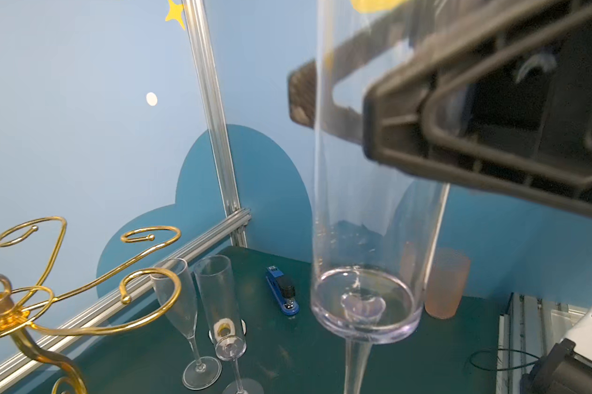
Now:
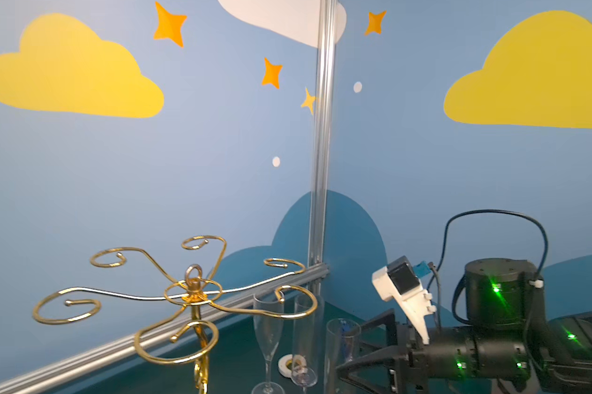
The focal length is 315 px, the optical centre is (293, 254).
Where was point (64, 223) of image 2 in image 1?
out of view
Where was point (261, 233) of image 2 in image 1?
[156, 191]
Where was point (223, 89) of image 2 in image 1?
[36, 3]
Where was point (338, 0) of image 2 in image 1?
out of view
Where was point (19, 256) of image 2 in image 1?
out of view
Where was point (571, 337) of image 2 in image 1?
moved
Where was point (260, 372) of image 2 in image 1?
[187, 351]
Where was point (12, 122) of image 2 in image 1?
out of view
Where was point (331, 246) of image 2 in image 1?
[246, 189]
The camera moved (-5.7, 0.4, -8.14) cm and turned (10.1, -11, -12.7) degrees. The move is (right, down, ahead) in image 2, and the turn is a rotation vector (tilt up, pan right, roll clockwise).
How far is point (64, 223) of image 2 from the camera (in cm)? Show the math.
Match in image 1: out of view, so can't triangulate
Depth ≈ 54.4 cm
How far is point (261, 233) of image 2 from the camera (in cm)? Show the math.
Match in image 1: (156, 191)
Lens distortion: small
Corrected for the turn = (156, 191) rotated by (-10.1, 11, 12.7) degrees = (235, 229)
Parallax in x = 235 - 261 = -26 px
Pixels from centre = 235 - 293 = -58 px
Depth = (focal length · move right - pixels from centre · move ahead) / parallax = (315 · (-5.7) - (-58) · (-8.14)) / (-26) = (-1795.5 - 472.12) / (-26) = -2267.62 / (-26) = 87.2 cm
